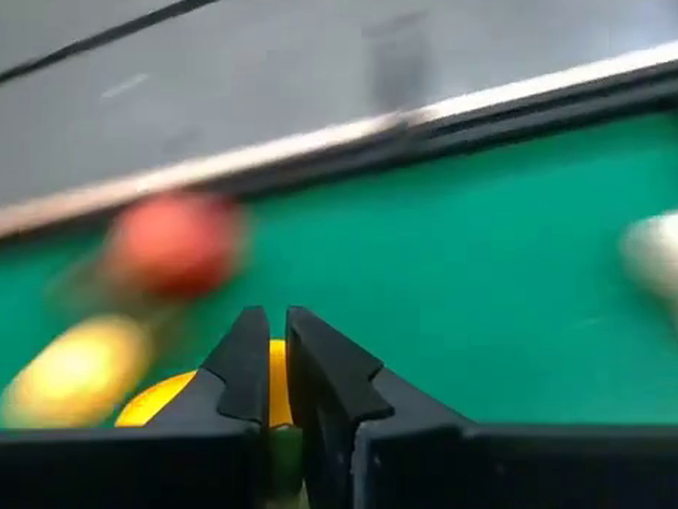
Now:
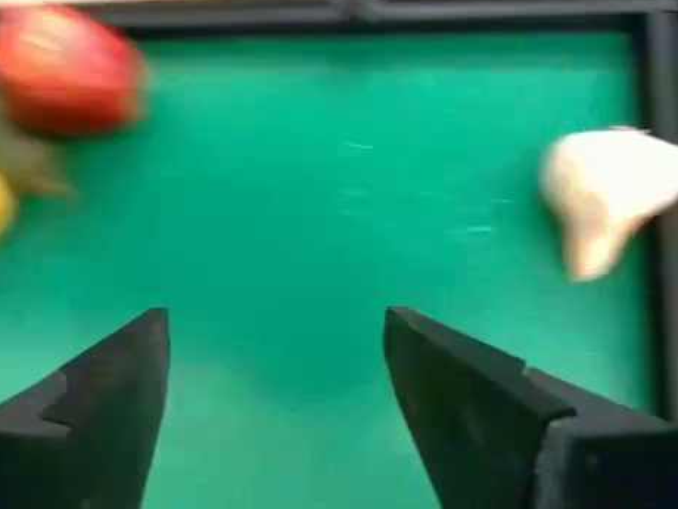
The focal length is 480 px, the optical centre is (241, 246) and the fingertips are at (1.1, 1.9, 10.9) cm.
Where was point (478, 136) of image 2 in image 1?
[553, 235]
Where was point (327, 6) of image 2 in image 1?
[376, 149]
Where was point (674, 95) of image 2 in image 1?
out of view
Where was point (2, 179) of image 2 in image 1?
[136, 343]
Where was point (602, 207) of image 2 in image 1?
out of view
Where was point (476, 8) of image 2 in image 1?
[511, 122]
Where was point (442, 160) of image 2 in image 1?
[524, 262]
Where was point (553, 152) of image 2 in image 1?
[635, 239]
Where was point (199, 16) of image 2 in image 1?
[286, 176]
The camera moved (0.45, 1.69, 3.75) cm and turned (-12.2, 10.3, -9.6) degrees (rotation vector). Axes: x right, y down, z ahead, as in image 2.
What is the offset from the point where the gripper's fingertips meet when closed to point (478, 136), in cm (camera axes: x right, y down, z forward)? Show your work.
Same point in image 1: (553, 235)
Lens distortion: small
Corrected for the turn = (553, 235) rotated by (12.2, -10.3, 9.6) degrees = (452, 179)
Parallax in y = 179 - 136 = 43 px
Pixels from centre = 179 - 246 = -67 px
Depth = (focal length × move down - pixels from centre × move ahead) / parallax = (480 × 1.69 - (-67) × 3.75) / 43 = (811.2 - (-251.25)) / 43 = 1062.45 / 43 = 24.7 cm
Right of the camera = (x - centre x) × depth / focal length = (478 - 241) × 24.7 / 480 = 12.2 cm
Down from the camera = (y - centre y) × depth / focal length = (136 - 246) × 24.7 / 480 = -5.7 cm
Offset = (right, down, depth) - fingertips = (12.2, -5.7, 24.7) - (1.1, 1.9, 10.9) = (11.1, -7.6, 13.8) cm
Between the fingers? no
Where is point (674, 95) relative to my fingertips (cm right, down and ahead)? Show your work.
Same point in image 1: out of view, so can't triangulate
Depth ≈ 22.4 cm
Right of the camera ≈ 20.5 cm
Down from the camera ≈ -7.1 cm
Offset = (right, down, depth) - fingertips = (20.5, -7.1, 22.4) - (1.1, 1.9, 10.9) = (19.4, -9.0, 11.5) cm
Between the fingers? no
